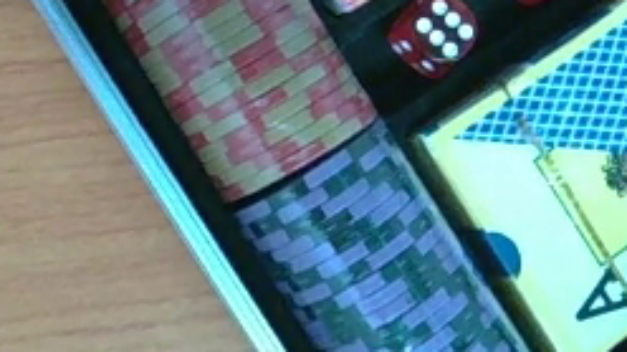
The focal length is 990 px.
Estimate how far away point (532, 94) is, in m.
0.228
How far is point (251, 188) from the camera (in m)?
0.205
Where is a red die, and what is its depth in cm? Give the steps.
Location: (431, 34)
Opposite edges: (405, 62), (464, 2)
Size in the image = sqrt((464 - 405)^2 + (62 - 2)^2) = 84 px
Actual size: about 2.0 cm
Distance = focal length * actual size / size in the image = 990 * 2.0 / 84 = 23.6 cm
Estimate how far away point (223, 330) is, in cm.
23.9
